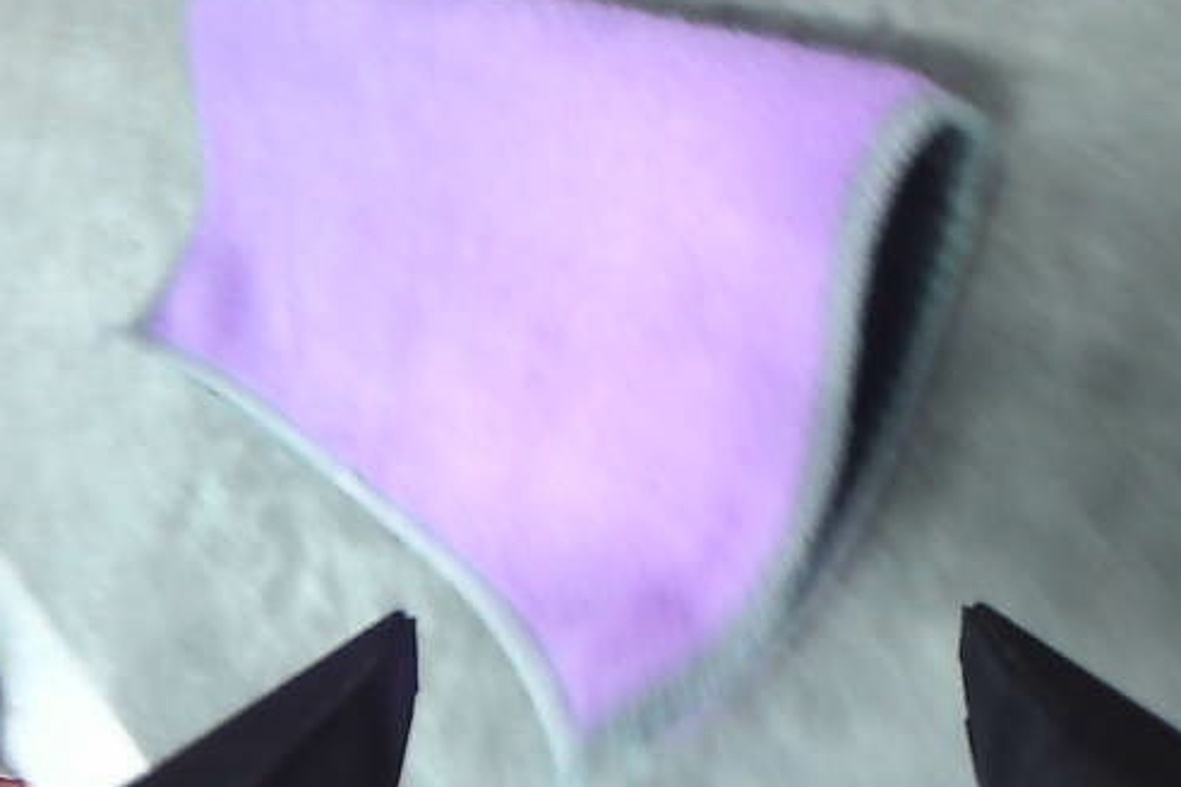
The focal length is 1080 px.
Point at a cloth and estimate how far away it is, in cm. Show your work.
Location: (524, 365)
Edges: (478, 607), (605, 3)
Apparent span = sqrt((605 - 478)^2 + (607 - 3)^2) = 617 px
True span: about 11.9 cm
Depth = focal length * true span / apparent span = 1080 * 11.9 / 617 = 20.8 cm
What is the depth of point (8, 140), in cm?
47.6
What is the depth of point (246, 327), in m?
0.294
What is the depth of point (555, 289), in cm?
21.1
